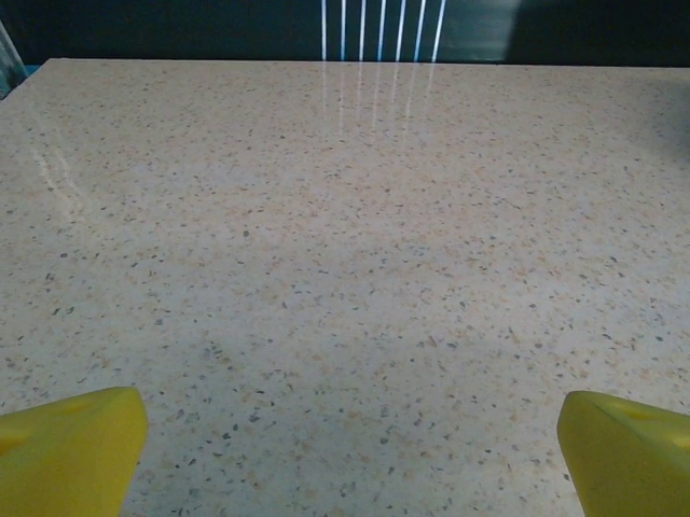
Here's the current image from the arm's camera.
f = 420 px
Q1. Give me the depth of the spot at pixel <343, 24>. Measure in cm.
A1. 40 cm

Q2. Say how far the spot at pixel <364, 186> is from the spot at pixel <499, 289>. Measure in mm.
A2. 110 mm

